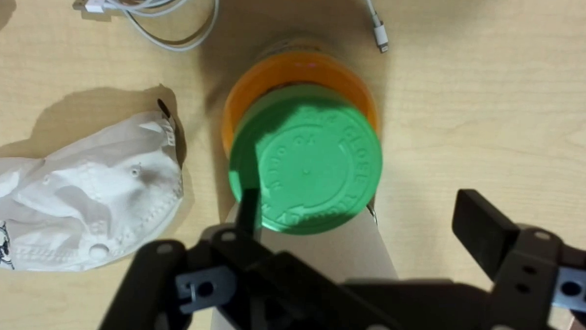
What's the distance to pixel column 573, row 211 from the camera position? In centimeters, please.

About 38.4 cm.

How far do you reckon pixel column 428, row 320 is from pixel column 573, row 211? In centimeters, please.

About 40.4 cm.

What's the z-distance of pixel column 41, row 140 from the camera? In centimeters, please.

About 35.4 cm.

